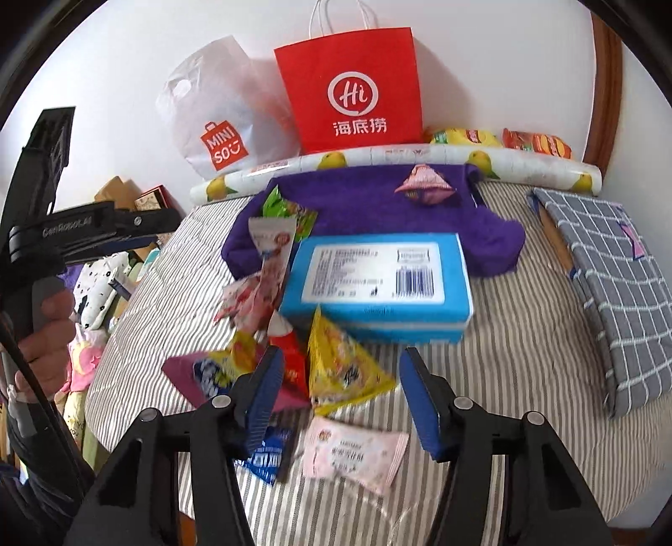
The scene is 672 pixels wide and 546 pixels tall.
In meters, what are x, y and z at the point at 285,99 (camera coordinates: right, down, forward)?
(-0.115, -0.383, 0.422)

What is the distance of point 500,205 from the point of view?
0.33m

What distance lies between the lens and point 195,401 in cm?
16.4

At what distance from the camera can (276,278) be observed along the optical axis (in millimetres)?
226

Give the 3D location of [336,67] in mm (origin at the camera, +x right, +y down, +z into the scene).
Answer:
(-8, -349, 305)

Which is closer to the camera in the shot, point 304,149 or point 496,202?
point 496,202

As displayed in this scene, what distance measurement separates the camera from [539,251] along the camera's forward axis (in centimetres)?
26.3

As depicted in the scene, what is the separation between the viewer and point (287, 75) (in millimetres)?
322

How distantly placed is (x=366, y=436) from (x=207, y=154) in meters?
0.56

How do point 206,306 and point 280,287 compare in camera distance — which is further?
point 206,306

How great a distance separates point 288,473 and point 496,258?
0.28 meters

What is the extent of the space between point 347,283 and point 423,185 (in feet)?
0.63

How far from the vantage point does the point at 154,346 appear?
27.6 centimetres

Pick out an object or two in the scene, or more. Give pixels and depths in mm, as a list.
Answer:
- pale pink packet [353,454]: 172 mm
- yellow triangular packet [340,366]: 153 mm
- blue box [378,277]: 208 mm

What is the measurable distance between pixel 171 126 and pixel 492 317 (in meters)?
0.64

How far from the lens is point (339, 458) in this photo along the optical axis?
0.17 m

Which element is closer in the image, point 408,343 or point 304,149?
point 408,343

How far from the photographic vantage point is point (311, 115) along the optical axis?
387 mm
